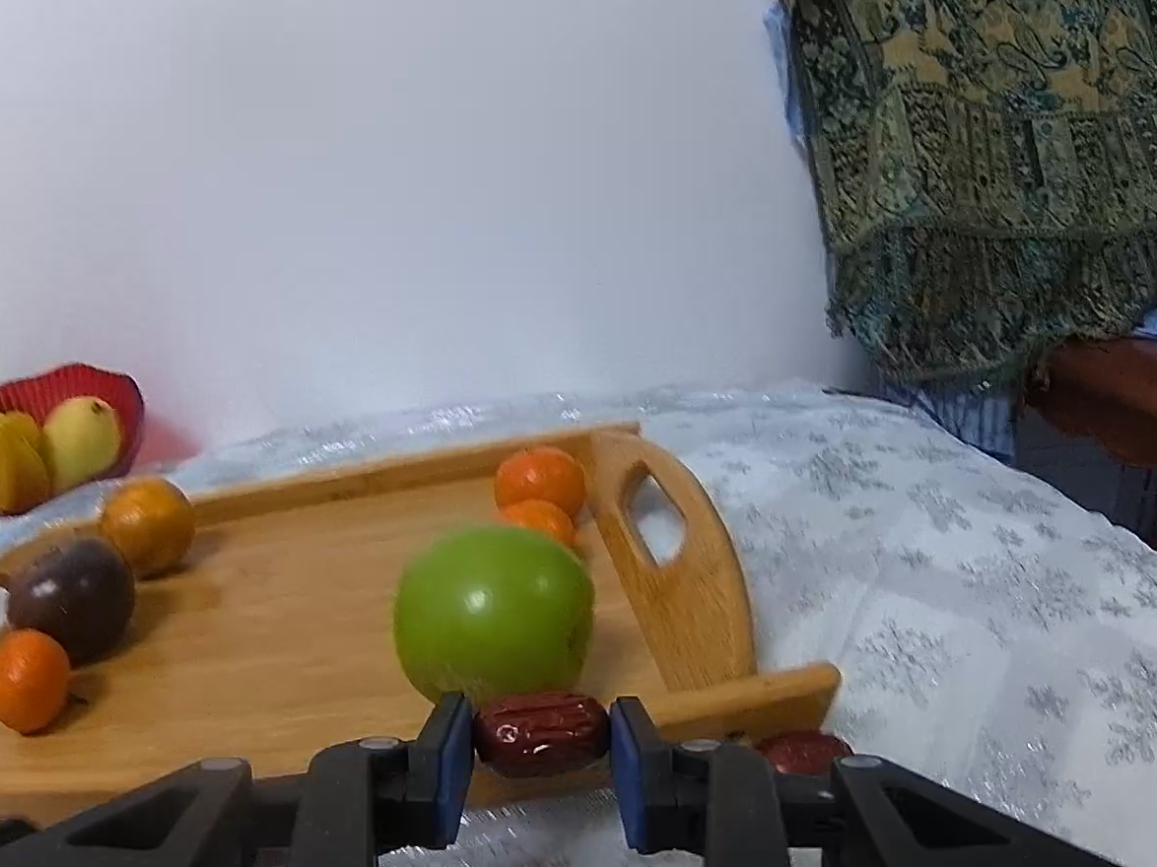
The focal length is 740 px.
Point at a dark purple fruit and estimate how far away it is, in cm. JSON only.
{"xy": [76, 591], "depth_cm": 26.7}
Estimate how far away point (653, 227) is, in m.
0.70
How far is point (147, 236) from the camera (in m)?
0.65
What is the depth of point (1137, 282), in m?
0.57
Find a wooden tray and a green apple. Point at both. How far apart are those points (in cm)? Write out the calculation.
Wooden tray: at (262, 653), depth ≈ 27.6 cm
Green apple: at (492, 613), depth ≈ 19.7 cm
Offset across the image ≈ 10.2 cm
Depth offset = 27.6 - 19.7 = 7.9 cm
Straight-line distance = √(offset across the image² + depth offset²) = √(10.2² + 7.9²) = 12.9 cm
